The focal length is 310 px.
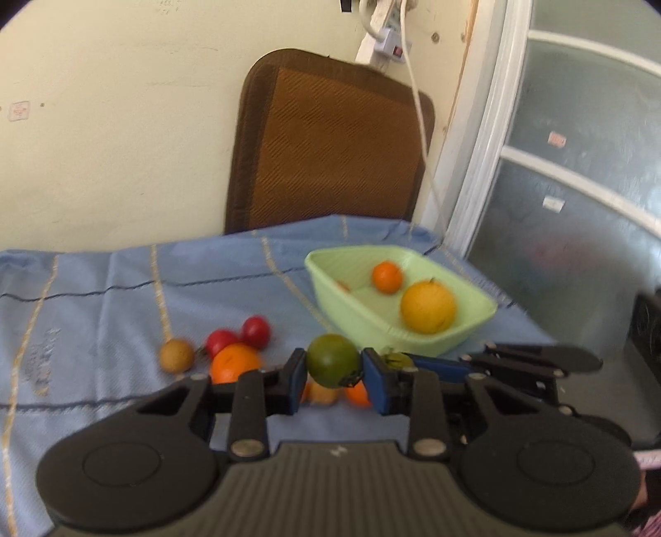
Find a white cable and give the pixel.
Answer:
[422,124]

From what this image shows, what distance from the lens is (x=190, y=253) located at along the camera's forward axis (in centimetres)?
37.9

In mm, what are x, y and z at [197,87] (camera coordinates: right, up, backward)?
(-180, 252, -305)

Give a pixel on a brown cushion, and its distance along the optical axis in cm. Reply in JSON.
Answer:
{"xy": [331, 141], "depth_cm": 43.4}

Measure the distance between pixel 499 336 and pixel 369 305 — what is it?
17.8 cm

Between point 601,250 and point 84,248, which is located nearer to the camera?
point 84,248

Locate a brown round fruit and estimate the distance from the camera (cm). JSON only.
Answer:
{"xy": [177, 355], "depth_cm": 20.3}

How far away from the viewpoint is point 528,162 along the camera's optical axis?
0.460 meters

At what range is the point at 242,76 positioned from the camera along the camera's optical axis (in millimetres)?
326

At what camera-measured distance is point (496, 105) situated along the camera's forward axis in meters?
0.479

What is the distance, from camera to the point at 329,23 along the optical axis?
0.337 m

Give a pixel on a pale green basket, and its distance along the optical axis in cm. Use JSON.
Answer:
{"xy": [481, 320], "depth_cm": 27.6}

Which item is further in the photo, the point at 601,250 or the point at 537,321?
the point at 537,321

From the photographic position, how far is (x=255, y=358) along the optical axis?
0.208 metres

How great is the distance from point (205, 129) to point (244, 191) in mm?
107

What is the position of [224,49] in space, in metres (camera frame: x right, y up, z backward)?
(-0.148, 0.305, -0.292)

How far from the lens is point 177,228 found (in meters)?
0.393

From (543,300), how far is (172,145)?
656 mm

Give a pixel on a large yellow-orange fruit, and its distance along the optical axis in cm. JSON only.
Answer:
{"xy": [429, 307], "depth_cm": 29.8}

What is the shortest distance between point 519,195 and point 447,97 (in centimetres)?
25.2

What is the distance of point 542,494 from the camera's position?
39mm

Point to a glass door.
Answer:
(578, 186)

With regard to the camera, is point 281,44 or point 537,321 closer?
point 281,44
